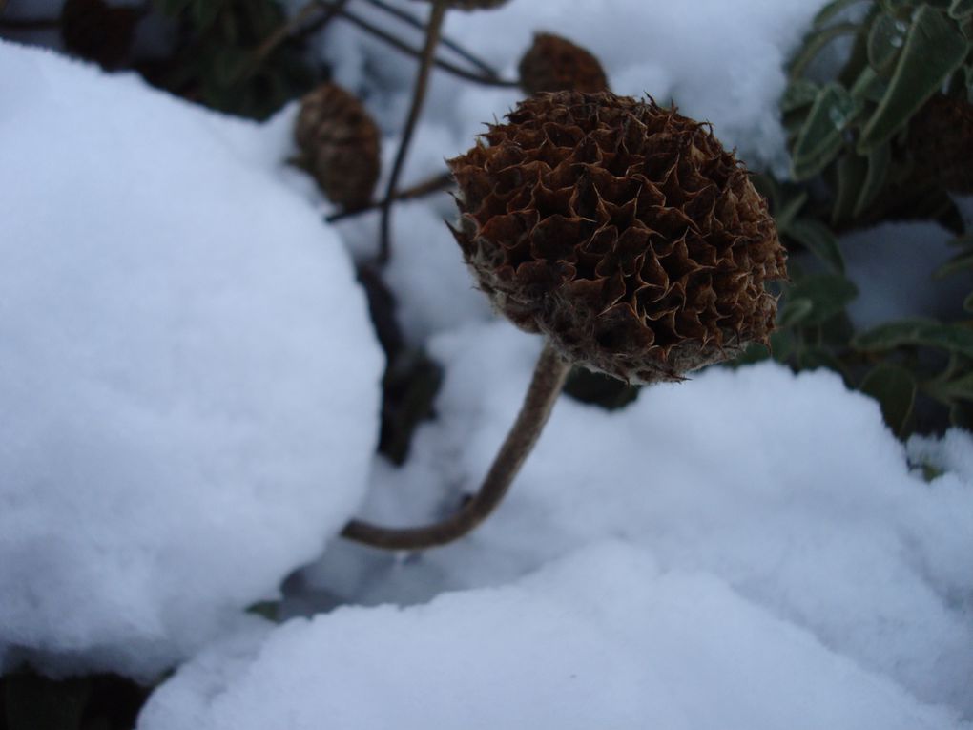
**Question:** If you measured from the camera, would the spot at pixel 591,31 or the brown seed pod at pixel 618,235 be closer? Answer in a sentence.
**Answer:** Of the spot at pixel 591,31 and the brown seed pod at pixel 618,235, nearest the camera position is the brown seed pod at pixel 618,235.

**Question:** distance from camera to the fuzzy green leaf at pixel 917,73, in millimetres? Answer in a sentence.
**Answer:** In camera coordinates, the fuzzy green leaf at pixel 917,73 has a depth of 160 millimetres.

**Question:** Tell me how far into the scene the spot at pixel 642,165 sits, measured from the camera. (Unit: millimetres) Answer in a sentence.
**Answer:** The camera sees the spot at pixel 642,165 at a depth of 128 millimetres.

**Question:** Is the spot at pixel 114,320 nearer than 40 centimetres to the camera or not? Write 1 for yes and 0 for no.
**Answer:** 1

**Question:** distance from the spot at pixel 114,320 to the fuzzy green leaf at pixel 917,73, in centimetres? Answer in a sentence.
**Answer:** The fuzzy green leaf at pixel 917,73 lies at a distance from the spot at pixel 114,320 of about 12.5 centimetres.

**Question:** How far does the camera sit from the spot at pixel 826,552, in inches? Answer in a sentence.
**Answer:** The estimated depth of the spot at pixel 826,552 from the camera is 6.3 inches.

